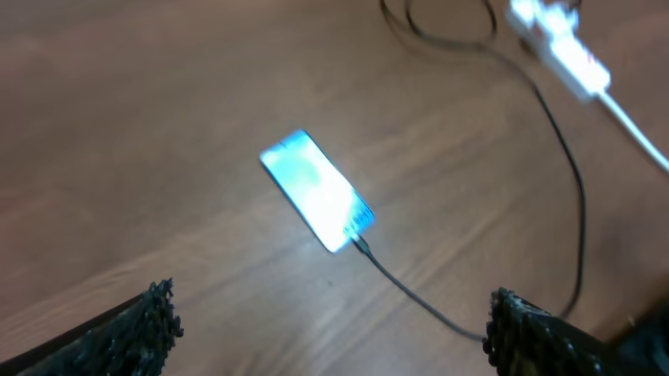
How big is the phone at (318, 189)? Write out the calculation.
True span ≈ 15.9 cm
Endpoints: (281, 142), (354, 236)
Span in the image = √((354 - 281)² + (236 - 142)²) = 119 px
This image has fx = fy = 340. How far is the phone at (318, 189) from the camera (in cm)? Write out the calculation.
Distance from the camera = focal length × true span / span in the image = 340 × 15.9 / 119 = 45.4 cm
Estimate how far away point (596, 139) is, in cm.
53.4
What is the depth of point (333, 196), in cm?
44.3
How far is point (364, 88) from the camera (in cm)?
51.7
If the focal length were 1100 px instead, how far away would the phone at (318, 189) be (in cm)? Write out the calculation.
Distance from the camera = focal length × true span / span in the image = 1100 × 15.9 / 119 = 147.0 cm
